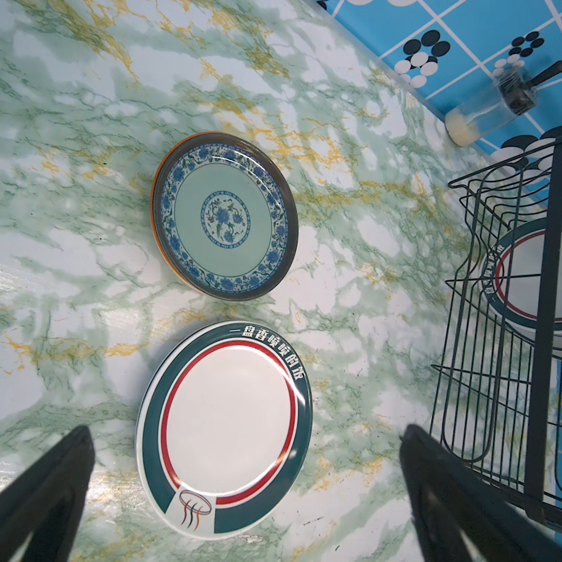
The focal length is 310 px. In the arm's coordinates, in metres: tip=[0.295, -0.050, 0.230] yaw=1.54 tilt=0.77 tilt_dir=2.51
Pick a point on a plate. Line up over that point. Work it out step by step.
Plate: at (227, 406)
Where the gripper would land: (126, 356)
Error right in the picture: about 0.101 m
Error up in the picture: about -0.052 m
Picture right, in the arm's axes = (cos(yaw), sin(yaw)) = (cos(1.54), sin(1.54)) = (0.031, 1.000)
Picture up, in the arm's axes = (-sin(yaw), cos(yaw)) = (-1.000, 0.031)
Move = error right * picture right + error up * picture up = 0.101 * (0.031, 1.000) + (-0.052) * (-1.000, 0.031) = (0.055, 0.099) m
New position = tip + move = (0.295, -0.050) + (0.055, 0.099) = (0.350, 0.049) m
Distance to move = sqrt(0.055^2 + 0.099^2) = 0.113 m
Lined up before the move (within 0.02 m)? 0.113 >= 0.02, so no
